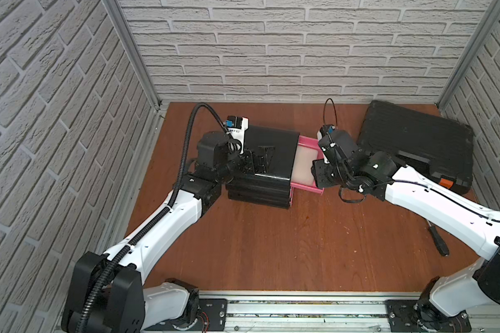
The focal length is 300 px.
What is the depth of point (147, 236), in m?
0.476
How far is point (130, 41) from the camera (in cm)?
102.4
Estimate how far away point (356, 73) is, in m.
1.168
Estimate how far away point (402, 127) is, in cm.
106.1
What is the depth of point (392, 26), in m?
1.021
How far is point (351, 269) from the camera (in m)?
0.834
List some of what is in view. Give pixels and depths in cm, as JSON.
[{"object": "black drawer cabinet", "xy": [269, 185], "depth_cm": 81.2}]
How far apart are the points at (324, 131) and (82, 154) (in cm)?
65.8
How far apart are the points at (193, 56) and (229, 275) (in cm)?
75.8
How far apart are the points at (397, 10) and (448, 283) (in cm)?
79.4
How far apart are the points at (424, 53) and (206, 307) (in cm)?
108.2
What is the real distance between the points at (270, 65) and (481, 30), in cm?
72.6
